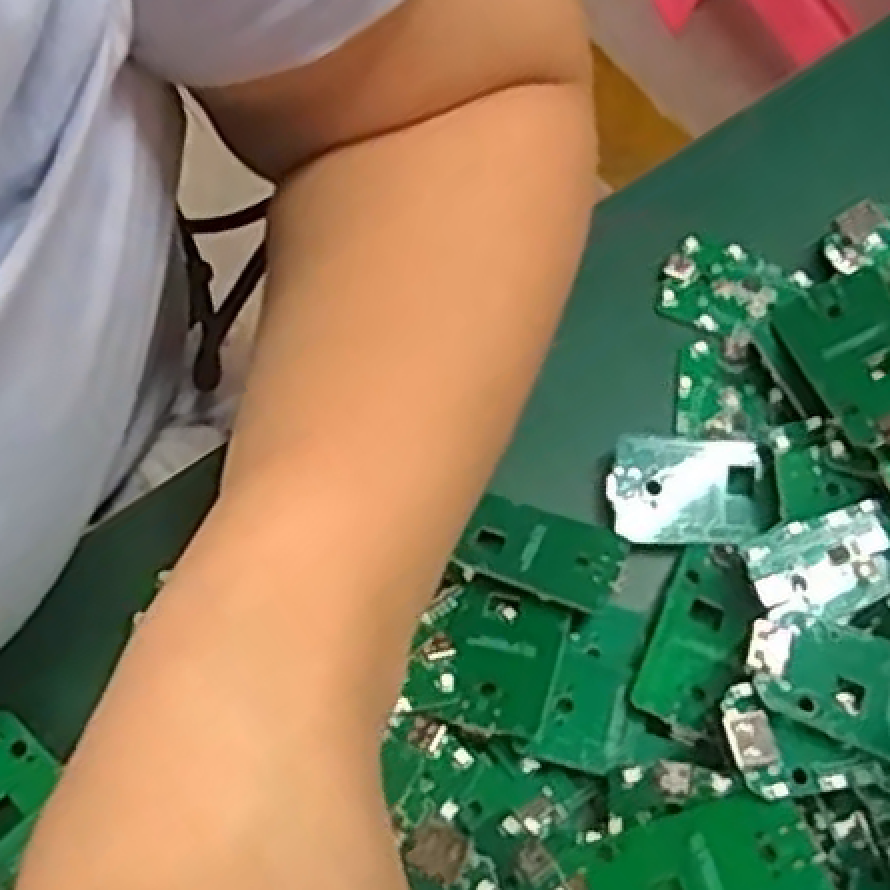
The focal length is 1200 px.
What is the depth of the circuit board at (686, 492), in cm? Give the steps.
Opposite edges: (604, 492), (768, 492)
True size ≈ 4.7 cm
Size in pixels = 768 - 604 = 164 px
Distance from the camera = focal length · true size / size in pixels = 1200 · 4.7 / 164 = 34.4 cm
